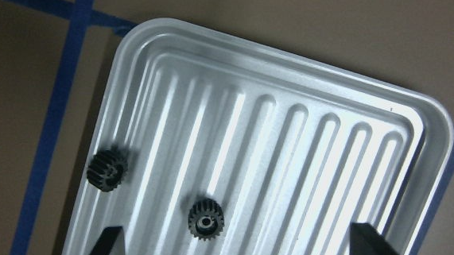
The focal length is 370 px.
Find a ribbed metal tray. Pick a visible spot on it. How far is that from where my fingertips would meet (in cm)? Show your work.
Where the fingertips would meet: pixel (234, 233), depth ≈ 16.0 cm
Ribbed metal tray: pixel (305, 147), depth ≈ 22.5 cm
Ahead = object depth - fingertip depth = 22.5 - 16.0 = 6.5 cm
Right of the fingertips ≈ 4.8 cm
Down from the fingertips ≈ -2.9 cm
Distance = √(ahead² + right² + down²) = √(6.5² + 4.8² + (-2.9)²) = 8.6 cm
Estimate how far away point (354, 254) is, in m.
0.141
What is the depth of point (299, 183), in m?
0.228
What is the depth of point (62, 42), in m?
0.214
